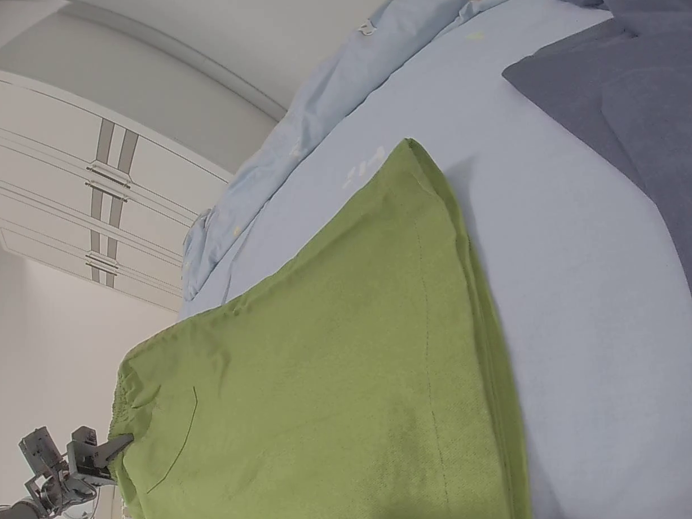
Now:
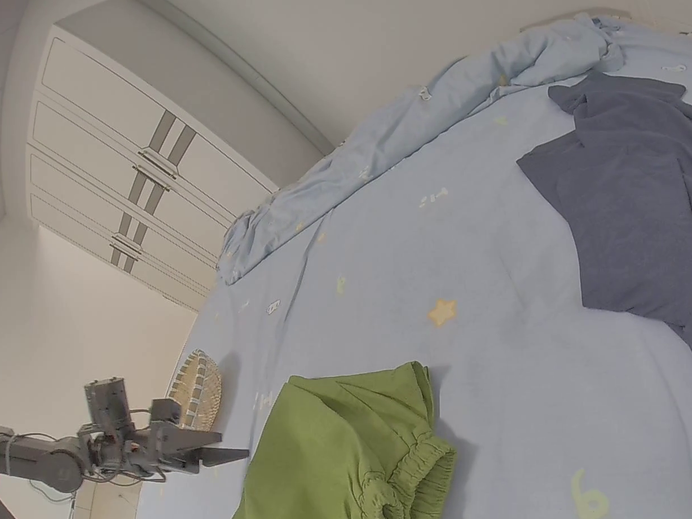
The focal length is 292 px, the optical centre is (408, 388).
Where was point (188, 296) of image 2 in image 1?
[175, 303]
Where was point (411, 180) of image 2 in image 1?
[344, 145]
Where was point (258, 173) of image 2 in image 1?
[212, 165]
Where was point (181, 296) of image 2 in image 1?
[168, 303]
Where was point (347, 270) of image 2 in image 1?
hidden
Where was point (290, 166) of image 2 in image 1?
[250, 151]
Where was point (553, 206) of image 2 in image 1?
[603, 157]
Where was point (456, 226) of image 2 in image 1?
hidden
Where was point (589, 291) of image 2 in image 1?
out of view
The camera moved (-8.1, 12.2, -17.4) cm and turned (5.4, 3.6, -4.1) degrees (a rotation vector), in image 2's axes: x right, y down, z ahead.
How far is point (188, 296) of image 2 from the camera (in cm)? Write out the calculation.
Match in image 1: (175, 303)
Lens distortion: too large to triangulate
Estimated depth ~ 189.3 cm
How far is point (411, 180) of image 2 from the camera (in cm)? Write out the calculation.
Match in image 1: (344, 145)
Lens distortion: too large to triangulate
Estimated depth ~ 47.8 cm
